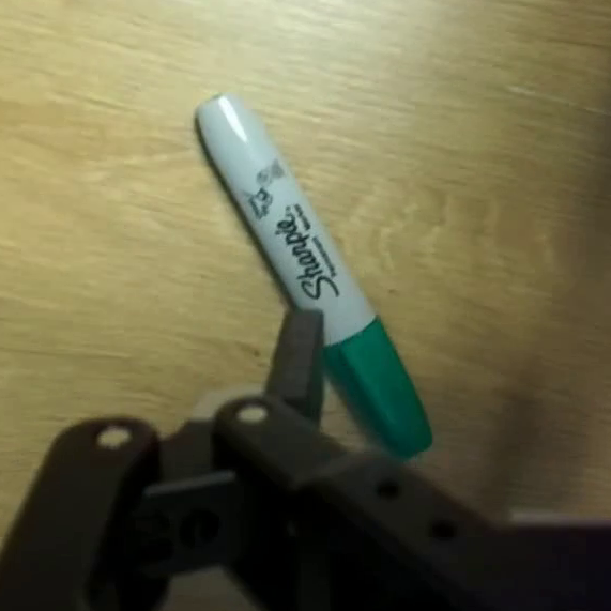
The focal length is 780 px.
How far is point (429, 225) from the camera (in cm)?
27.6
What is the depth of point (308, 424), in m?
0.117
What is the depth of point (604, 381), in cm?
29.8
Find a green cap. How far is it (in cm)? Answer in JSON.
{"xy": [370, 377], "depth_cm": 26.8}
